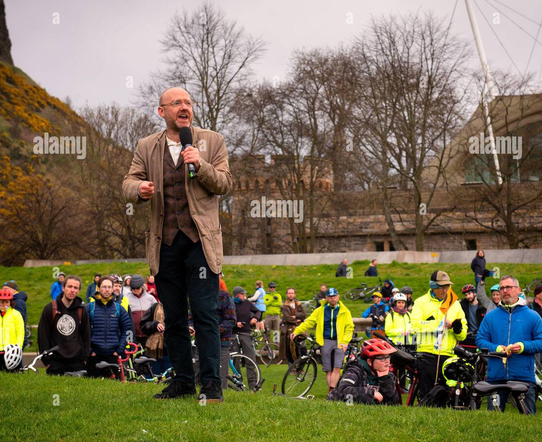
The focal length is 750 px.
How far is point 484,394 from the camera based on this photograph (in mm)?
8086

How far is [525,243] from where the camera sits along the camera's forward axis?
47.7 m

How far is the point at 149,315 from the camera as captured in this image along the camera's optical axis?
1284 centimetres

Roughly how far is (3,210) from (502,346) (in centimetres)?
5017

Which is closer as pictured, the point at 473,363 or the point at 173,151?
the point at 173,151

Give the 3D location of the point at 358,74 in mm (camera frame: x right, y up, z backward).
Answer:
(5468, 9135, -46639)

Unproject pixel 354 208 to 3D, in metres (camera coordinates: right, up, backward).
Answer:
(5.60, 0.82, -50.16)

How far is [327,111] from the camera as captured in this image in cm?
4875

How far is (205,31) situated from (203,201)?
146ft

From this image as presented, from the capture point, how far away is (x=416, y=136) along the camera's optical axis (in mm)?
44862

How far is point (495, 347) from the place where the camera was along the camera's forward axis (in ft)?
29.1

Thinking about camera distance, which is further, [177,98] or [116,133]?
[116,133]

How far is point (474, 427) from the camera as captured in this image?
5.71 meters

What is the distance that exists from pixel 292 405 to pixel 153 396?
1.18 metres

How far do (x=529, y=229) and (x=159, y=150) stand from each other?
44784 mm

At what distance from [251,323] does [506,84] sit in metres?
33.9

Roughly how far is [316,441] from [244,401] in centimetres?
174

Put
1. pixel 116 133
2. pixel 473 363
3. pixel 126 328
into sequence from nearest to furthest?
1. pixel 473 363
2. pixel 126 328
3. pixel 116 133

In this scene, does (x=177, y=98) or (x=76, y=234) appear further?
(x=76, y=234)

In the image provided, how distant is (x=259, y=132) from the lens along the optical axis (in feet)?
160

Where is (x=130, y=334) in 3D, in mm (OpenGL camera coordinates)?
(-2298, -1861, -12249)

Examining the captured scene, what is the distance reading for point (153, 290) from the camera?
16530 mm

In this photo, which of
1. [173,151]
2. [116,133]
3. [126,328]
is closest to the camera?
[173,151]
